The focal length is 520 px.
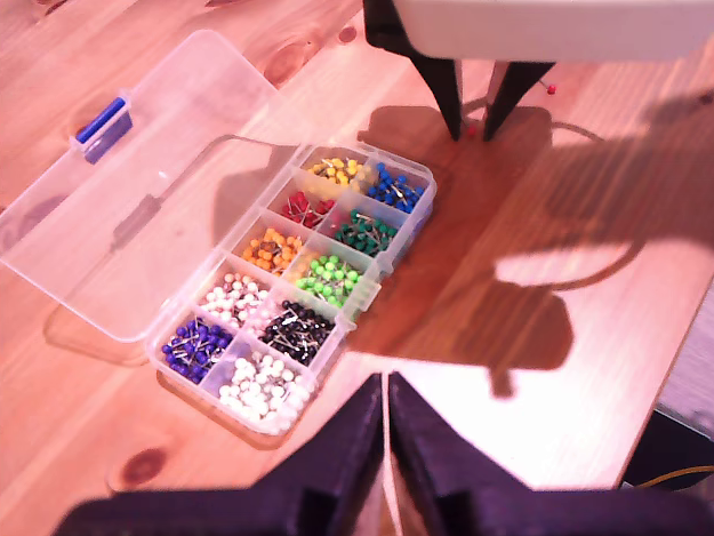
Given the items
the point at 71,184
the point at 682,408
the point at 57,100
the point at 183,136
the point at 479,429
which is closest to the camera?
the point at 479,429

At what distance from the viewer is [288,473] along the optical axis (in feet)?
0.27

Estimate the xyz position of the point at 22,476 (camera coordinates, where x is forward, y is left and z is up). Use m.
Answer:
(0.195, 0.126, -0.078)

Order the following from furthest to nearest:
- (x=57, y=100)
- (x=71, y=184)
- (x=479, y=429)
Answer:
(x=57, y=100)
(x=71, y=184)
(x=479, y=429)

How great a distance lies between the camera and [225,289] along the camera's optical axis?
0.22 m

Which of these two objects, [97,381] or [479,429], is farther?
[97,381]

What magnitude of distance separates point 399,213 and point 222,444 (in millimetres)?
113

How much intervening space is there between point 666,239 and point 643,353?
5.3 cm

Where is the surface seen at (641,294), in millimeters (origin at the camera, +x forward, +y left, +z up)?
(200, -111, -10)

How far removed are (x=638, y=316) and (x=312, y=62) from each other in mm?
211

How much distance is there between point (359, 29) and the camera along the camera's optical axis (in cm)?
30.1

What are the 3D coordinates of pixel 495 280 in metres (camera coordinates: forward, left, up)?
(0.211, -0.057, -0.005)

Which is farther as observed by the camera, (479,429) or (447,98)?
(447,98)

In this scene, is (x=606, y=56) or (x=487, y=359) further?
(x=487, y=359)

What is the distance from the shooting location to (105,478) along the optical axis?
19.1cm

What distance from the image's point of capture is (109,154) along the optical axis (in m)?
0.23

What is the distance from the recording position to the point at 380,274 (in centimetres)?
20.9

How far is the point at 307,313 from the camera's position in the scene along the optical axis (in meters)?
0.21

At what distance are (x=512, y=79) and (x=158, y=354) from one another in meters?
0.18

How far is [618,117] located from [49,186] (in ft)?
0.81

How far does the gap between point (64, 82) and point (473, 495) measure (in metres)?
0.34

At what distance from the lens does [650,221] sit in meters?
0.22

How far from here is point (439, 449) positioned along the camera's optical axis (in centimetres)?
9.0
